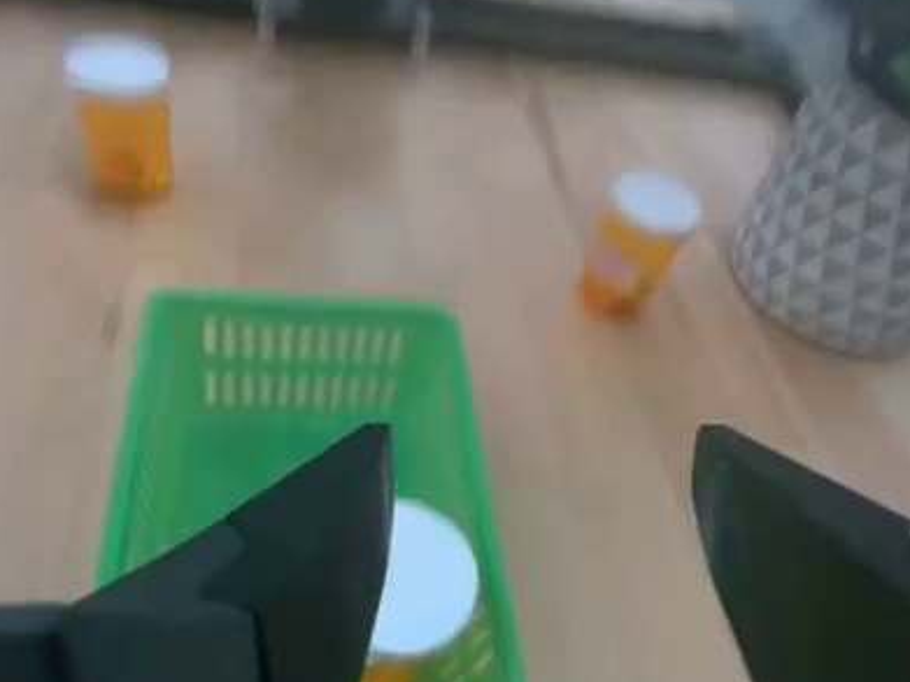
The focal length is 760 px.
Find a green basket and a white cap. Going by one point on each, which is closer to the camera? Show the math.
Green basket: at (268, 371), depth ~ 29.7 cm
White cap: at (429, 601), depth ~ 20.5 cm
Compare the depths: 20.5 < 29.7
Answer: white cap
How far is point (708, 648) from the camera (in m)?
0.287
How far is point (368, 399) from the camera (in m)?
0.313
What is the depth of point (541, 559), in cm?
29.6
